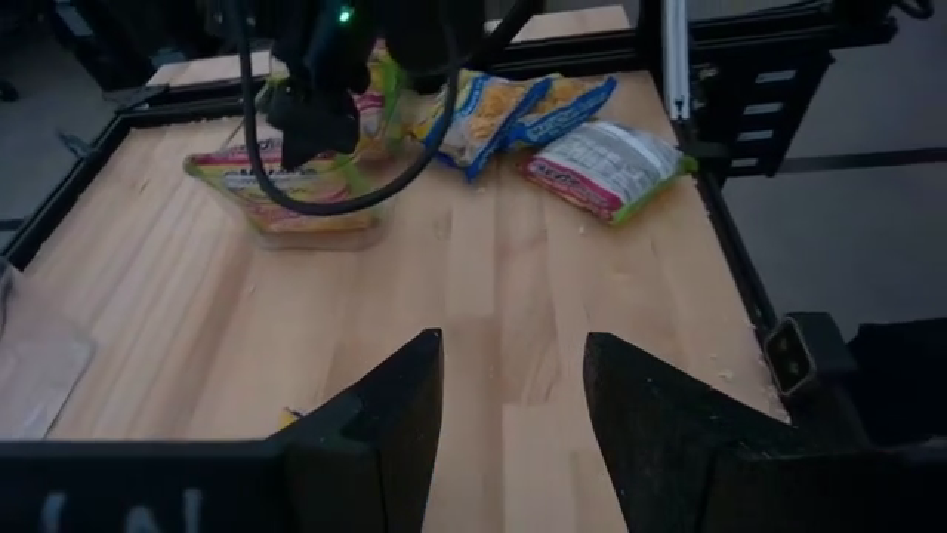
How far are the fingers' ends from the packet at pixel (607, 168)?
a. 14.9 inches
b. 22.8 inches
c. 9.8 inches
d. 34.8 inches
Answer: a
